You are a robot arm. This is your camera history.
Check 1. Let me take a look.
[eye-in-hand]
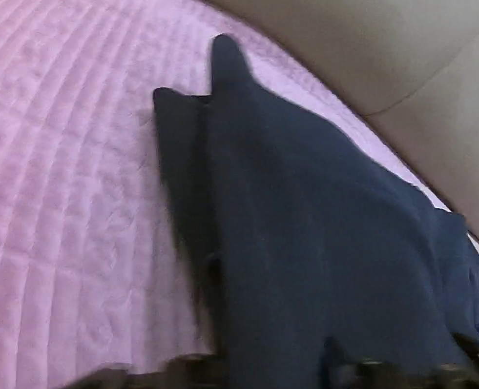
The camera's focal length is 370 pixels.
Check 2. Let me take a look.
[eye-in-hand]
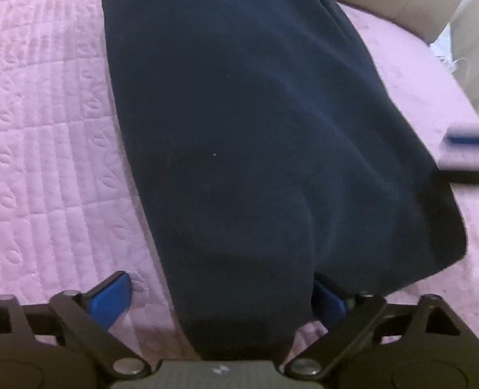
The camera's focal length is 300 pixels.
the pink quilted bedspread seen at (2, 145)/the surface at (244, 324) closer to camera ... The surface at (244, 324).
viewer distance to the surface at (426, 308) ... 7.3cm.
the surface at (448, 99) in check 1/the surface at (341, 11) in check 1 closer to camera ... The surface at (341, 11) in check 1.
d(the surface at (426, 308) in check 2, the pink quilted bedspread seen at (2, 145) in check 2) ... 22.3cm.
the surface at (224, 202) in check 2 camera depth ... 11.1cm.
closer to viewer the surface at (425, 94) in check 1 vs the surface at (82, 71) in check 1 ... The surface at (82, 71) in check 1.
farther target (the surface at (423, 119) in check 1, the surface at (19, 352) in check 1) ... The surface at (423, 119) in check 1.
